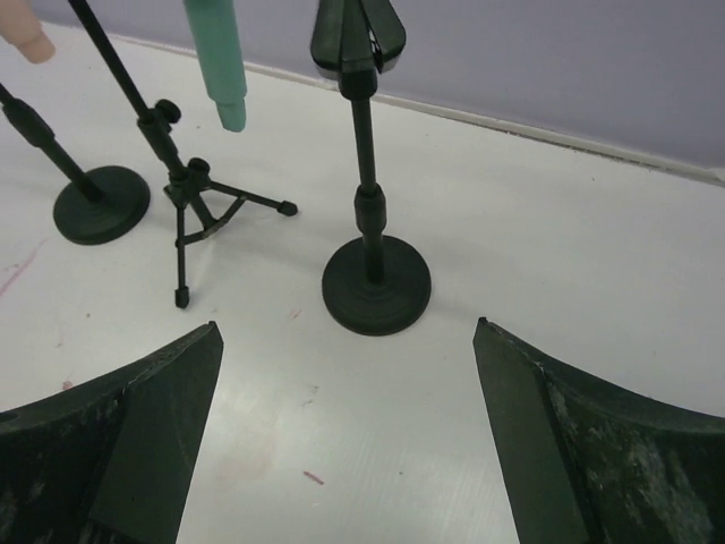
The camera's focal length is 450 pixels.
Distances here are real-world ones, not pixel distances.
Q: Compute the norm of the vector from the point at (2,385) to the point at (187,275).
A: Approx. 0.199 m
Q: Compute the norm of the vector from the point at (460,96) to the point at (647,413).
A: Approx. 0.564 m
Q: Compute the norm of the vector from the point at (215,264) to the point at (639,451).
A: Approx. 0.466 m
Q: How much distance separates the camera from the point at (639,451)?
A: Approx. 0.061 m
